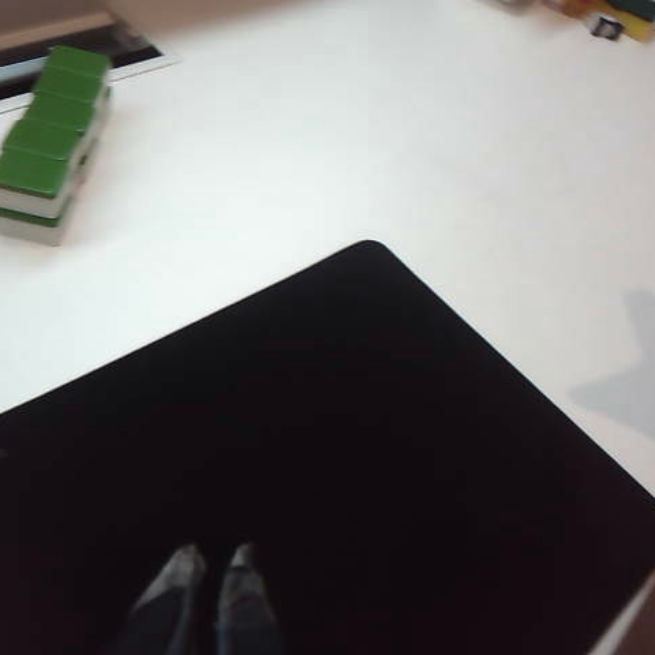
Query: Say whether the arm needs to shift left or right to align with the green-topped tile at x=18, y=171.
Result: left
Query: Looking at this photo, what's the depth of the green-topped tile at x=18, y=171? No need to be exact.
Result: 394mm
